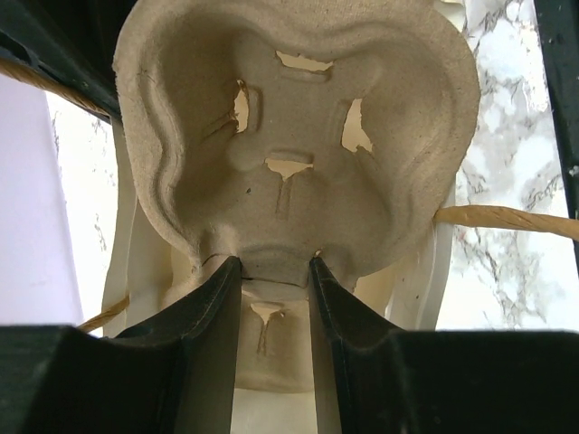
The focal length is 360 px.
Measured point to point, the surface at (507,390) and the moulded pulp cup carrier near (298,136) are 131mm apart.
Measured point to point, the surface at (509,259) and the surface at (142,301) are 341mm apart.
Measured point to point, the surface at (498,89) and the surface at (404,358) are 386mm apart.
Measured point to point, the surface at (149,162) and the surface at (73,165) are 592mm apart.
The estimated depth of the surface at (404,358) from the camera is 32mm.
